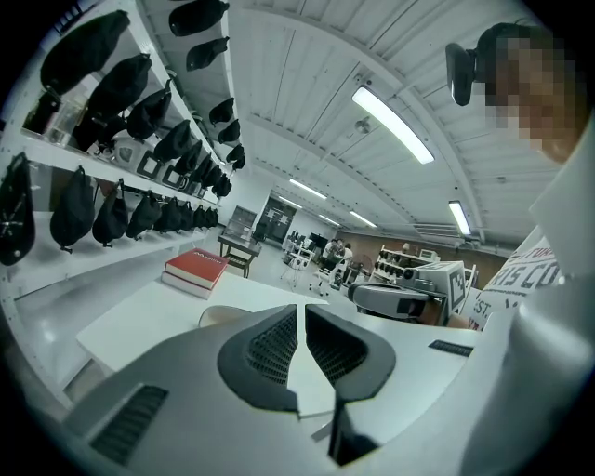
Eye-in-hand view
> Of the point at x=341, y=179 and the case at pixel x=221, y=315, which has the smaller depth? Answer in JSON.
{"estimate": "case at pixel x=221, y=315"}
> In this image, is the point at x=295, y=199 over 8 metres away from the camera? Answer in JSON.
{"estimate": false}
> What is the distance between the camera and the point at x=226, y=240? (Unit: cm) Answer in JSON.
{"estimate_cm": 177.5}
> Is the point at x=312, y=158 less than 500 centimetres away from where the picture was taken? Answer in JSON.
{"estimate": true}
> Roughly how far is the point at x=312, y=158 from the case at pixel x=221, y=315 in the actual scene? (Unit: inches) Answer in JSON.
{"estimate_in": 137.3}
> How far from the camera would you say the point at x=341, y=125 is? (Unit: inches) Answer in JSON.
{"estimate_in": 71.2}
